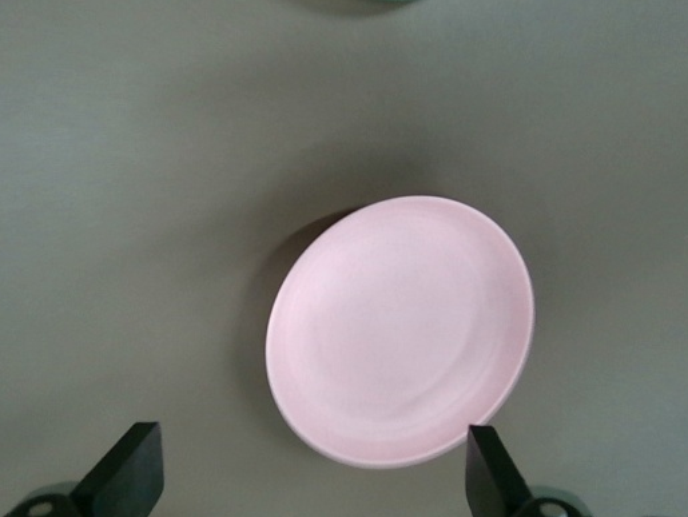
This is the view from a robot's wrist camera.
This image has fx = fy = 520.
The spot at pixel column 551, row 230 nearer to the lens than the spot at pixel column 36, row 474? True or false?
False

Depth estimate for the spot at pixel column 541, row 460, please.
46.5 centimeters.

Distance of the spot at pixel column 535, row 39 from the lens?
Looks like 36.5 centimeters.

Q: distance between the spot at pixel column 633, row 26 and the spot at pixel column 551, row 230?
I get 16.2 centimeters.

Tell me how far into the scene the spot at pixel column 401, row 412 sits, measured from the camera.
Estimated at 40.2 centimeters.

Along the viewing direction, how far away is the spot at pixel column 402, row 327?
Depth: 39.0 centimeters.

